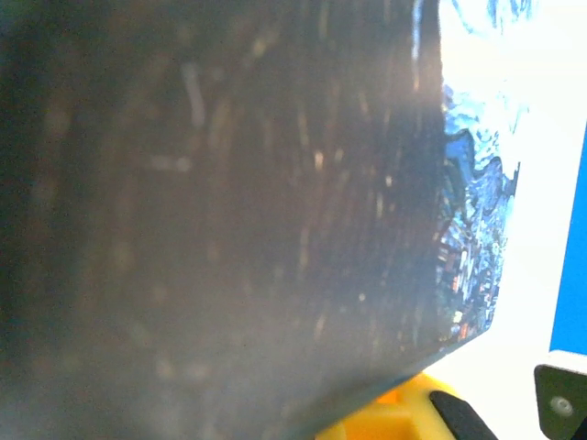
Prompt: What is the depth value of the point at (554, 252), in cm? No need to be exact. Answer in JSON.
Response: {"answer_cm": 51}

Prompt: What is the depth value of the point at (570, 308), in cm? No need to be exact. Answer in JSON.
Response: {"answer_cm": 50}

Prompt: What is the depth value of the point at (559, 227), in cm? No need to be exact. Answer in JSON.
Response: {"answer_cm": 50}

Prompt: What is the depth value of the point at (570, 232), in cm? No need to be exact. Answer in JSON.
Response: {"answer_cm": 50}

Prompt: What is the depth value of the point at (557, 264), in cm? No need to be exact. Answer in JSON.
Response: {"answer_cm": 50}

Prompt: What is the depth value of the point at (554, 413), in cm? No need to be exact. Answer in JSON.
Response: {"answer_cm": 18}

